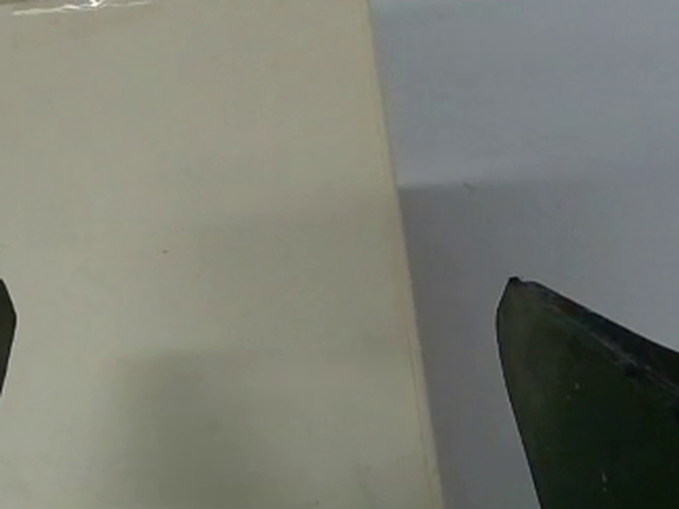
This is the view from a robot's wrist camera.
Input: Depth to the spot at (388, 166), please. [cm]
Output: roughly 21 centimetres
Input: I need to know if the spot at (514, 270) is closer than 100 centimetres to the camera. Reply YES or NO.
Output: YES
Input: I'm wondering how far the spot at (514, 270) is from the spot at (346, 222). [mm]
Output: roughly 254 millimetres
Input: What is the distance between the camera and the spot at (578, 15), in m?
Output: roughly 0.47 metres
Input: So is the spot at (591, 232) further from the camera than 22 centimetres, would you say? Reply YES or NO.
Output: YES
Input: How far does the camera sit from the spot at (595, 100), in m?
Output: roughly 0.46 metres
